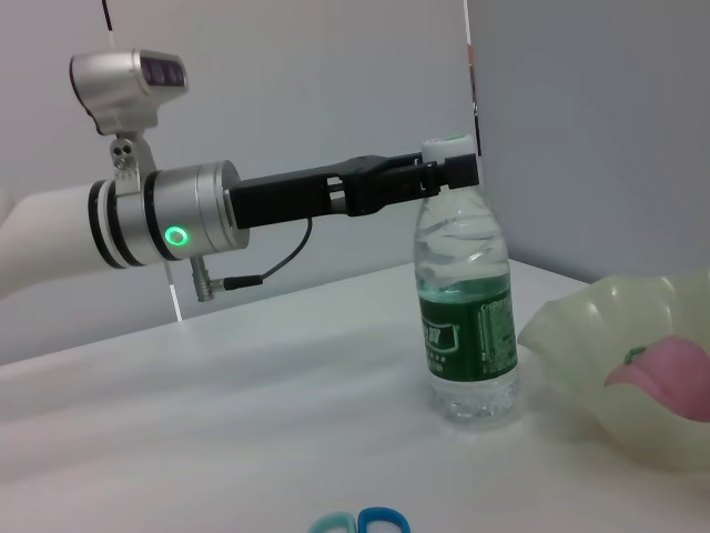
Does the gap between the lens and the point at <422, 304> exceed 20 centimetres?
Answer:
yes
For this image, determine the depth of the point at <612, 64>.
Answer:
roughly 59.3 centimetres
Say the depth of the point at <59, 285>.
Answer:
roughly 72.8 centimetres
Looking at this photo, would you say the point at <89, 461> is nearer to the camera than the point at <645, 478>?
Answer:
no
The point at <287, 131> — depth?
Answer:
roughly 76.8 centimetres
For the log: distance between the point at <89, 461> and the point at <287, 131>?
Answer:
roughly 43.4 centimetres
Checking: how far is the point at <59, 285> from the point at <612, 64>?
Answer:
roughly 59.4 centimetres
